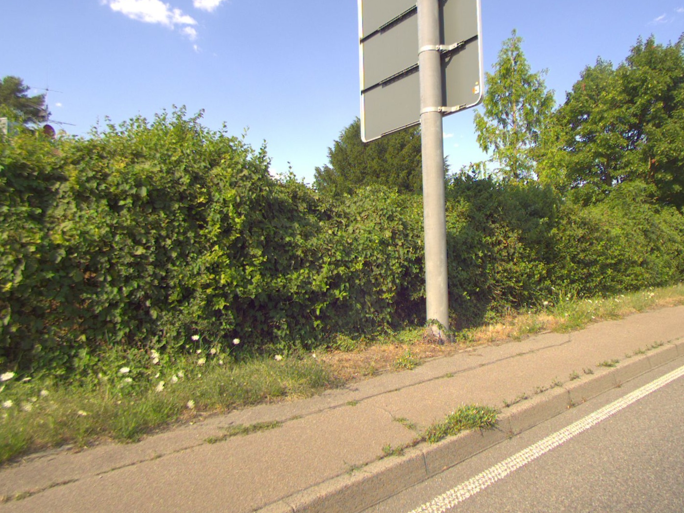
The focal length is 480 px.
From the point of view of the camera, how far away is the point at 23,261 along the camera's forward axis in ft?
13.3

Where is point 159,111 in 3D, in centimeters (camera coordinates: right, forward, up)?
(-245, 647, 187)

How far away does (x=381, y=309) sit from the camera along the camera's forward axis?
6.56 meters

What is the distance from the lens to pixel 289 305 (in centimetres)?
563

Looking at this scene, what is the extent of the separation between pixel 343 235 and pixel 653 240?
34.6 feet

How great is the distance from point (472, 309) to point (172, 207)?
16.0 ft

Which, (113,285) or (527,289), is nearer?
(113,285)

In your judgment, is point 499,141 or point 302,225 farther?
point 499,141

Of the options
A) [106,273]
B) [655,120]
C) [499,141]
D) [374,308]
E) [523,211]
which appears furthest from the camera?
[655,120]

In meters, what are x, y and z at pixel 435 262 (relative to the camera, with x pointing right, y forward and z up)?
(1.26, 6.45, -0.08)

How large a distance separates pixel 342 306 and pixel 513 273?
3493 mm

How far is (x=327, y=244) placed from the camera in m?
5.85

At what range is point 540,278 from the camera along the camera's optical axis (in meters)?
9.15

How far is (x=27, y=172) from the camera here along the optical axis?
4593mm

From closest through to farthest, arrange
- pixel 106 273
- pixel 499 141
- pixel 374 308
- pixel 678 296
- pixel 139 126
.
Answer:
1. pixel 106 273
2. pixel 139 126
3. pixel 374 308
4. pixel 678 296
5. pixel 499 141

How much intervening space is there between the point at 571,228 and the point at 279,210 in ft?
21.0

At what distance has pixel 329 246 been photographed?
19.3 feet

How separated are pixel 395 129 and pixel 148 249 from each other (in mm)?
4279

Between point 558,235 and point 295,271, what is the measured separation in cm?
623

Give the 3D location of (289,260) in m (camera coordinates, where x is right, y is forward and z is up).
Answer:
(-0.61, 5.63, -0.04)

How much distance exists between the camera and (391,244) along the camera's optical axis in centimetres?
674

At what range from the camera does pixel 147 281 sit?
15.2ft

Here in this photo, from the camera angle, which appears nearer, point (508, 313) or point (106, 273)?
point (106, 273)
